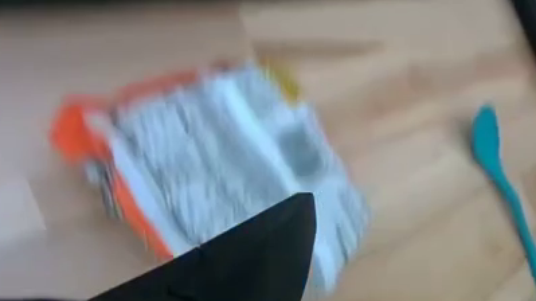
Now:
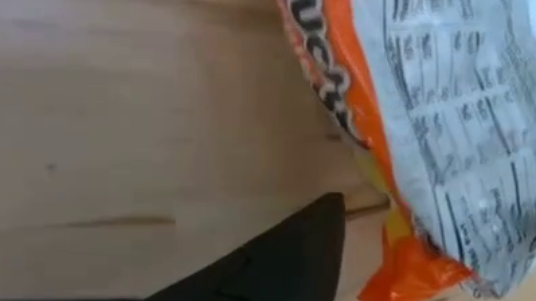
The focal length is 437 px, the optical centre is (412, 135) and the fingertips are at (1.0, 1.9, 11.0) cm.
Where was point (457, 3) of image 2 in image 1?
[204, 173]
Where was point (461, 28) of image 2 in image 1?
[209, 185]
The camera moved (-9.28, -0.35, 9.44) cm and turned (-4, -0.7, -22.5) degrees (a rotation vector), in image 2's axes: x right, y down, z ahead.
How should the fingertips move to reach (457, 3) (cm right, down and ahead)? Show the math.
Match in image 1: (204, 173)
Lens distortion: small
Corrected for the turn = (204, 173) rotated by (4, 0.7, 22.5) degrees = (217, 62)
Shift in x = 217 - 457 = -240 px
Pixels from centre = 217 - 412 = -195 px
Depth = (focal length * move right - pixels from centre * move ahead) / shift = (437 * (-9.28) - (-195) * 9.44) / (-240) = (-4055.36 - (-1840.8)) / (-240) = -2214.56 / (-240) = 9.2 cm
Right of the camera = (x - centre x) * depth / focal length = (457 - 412) * 9.2 / 437 = 0.9 cm
Down from the camera = (y - centre y) * depth / focal length = (3 - 135) * 9.2 / 437 = -2.8 cm
Offset = (right, down, depth) - fingertips = (0.9, -2.8, 9.2) - (1.0, 1.9, 11.0) = (-0.1, -4.7, -1.8) cm
Is that point where the fingertips would close? no
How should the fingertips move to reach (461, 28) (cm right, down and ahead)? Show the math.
Match in image 1: (209, 185)
Lens distortion: small
Corrected for the turn = (209, 185) rotated by (4, 0.7, 22.5) degrees = (217, 75)
Shift in x = 217 - 461 = -244 px
Pixels from centre = 217 - 412 = -195 px
Depth = (focal length * move right - pixels from centre * move ahead) / shift = (437 * (-9.28) - (-195) * 9.44) / (-244) = (-4055.36 - (-1840.8)) / (-244) = -2214.56 / (-244) = 9.1 cm
Right of the camera = (x - centre x) * depth / focal length = (461 - 412) * 9.1 / 437 = 1.0 cm
Down from the camera = (y - centre y) * depth / focal length = (28 - 135) * 9.1 / 437 = -2.2 cm
Offset = (right, down, depth) - fingertips = (1.0, -2.2, 9.1) - (1.0, 1.9, 11.0) = (0.0, -4.1, -1.9) cm
Is that point where the fingertips would close? no
